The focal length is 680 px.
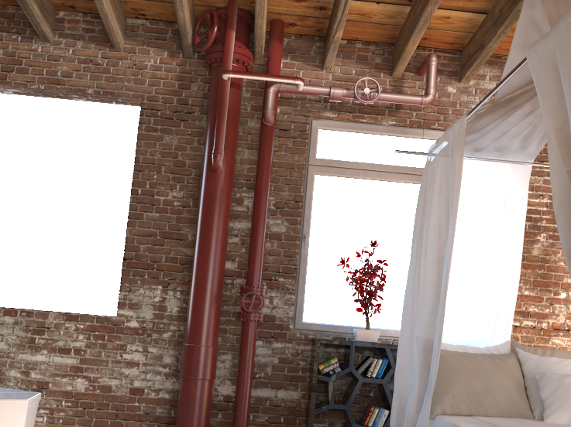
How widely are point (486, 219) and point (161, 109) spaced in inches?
111

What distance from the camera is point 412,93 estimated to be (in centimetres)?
585

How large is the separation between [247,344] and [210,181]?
1.30 m

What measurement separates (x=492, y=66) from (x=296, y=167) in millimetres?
1905

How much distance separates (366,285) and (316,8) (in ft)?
7.21

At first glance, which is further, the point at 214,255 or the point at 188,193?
the point at 188,193

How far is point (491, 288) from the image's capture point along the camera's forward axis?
4275 mm

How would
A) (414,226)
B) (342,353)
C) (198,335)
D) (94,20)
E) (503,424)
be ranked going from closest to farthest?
(503,424)
(414,226)
(198,335)
(342,353)
(94,20)

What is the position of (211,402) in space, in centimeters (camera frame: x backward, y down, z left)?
(-516, 145, 56)

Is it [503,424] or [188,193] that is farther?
[188,193]

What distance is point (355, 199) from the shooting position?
227 inches

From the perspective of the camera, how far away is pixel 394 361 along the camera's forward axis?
547 cm

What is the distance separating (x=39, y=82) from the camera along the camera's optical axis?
5699 mm

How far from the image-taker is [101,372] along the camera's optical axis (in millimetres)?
5341

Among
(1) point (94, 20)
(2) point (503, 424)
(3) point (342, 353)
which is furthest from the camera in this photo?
(1) point (94, 20)

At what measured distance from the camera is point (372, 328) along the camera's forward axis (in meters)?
5.58

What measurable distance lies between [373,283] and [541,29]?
2.39 meters

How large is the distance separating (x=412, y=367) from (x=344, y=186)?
6.78 feet

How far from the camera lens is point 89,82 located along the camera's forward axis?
5.73m

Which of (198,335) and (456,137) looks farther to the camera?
(198,335)

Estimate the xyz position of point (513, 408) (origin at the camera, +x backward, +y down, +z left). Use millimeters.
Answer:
(-3836, 1108, -1301)

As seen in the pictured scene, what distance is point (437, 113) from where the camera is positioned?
19.1 feet

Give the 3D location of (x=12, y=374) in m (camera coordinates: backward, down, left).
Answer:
(-5.30, 1.27, 2.13)
